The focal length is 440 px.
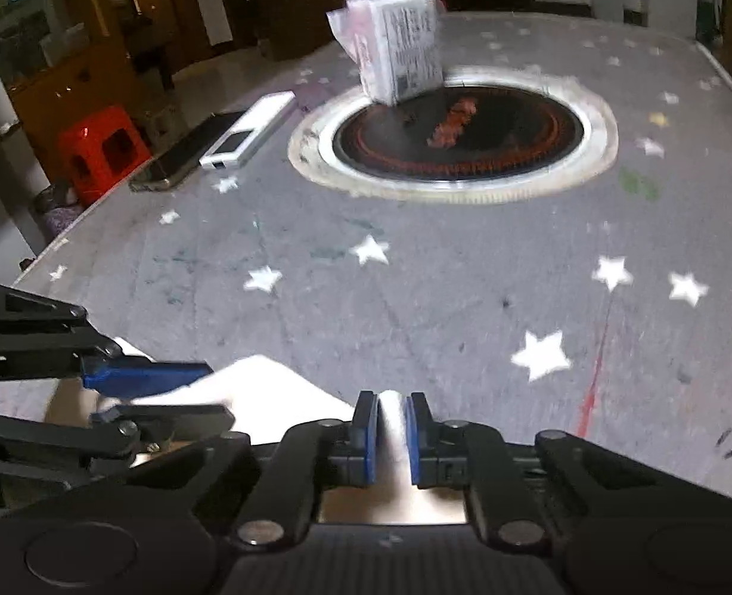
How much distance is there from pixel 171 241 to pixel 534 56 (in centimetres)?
51.7

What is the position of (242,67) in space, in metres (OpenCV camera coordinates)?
(-1.137, -2.068, 3.516)

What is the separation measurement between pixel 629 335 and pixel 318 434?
167mm

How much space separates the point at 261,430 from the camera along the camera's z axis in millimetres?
165

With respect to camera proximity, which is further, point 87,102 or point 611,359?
point 87,102

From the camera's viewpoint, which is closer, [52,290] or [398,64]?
[52,290]

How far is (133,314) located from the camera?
27.0 centimetres

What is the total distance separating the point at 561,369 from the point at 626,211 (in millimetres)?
140

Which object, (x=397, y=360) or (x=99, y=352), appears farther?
(x=397, y=360)

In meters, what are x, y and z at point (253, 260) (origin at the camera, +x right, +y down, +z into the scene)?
(-0.074, -0.024, 0.284)

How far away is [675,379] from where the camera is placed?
166mm

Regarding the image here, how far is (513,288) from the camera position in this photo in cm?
22.5

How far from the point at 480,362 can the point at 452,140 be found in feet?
0.784

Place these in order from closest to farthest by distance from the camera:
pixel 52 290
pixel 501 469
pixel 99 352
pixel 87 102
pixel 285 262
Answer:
pixel 501 469, pixel 99 352, pixel 285 262, pixel 52 290, pixel 87 102

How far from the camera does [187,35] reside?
378.6 centimetres

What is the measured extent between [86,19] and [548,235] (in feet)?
8.337

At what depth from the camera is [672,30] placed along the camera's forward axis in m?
2.747

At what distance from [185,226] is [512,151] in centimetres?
27.4

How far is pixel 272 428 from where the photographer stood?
165 millimetres

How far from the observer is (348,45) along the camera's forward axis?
43.9 cm

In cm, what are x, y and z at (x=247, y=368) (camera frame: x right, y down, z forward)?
(-5.2, 3.1, 18.8)

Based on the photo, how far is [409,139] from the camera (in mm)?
380

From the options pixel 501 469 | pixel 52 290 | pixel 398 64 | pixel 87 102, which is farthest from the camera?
pixel 87 102
